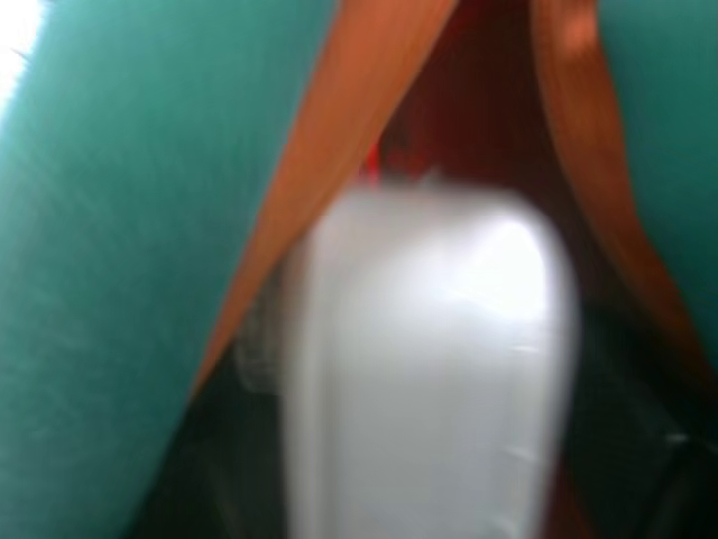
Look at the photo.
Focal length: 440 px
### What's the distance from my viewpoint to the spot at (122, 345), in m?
About 0.044 m from the camera.

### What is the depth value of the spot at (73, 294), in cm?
The depth is 4.0 cm.

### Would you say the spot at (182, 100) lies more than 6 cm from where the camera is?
No

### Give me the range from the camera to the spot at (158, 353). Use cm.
It's about 4.8 cm away.

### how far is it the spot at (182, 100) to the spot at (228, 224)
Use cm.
Estimated: 1.3 cm.

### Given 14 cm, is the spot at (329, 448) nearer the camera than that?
Yes

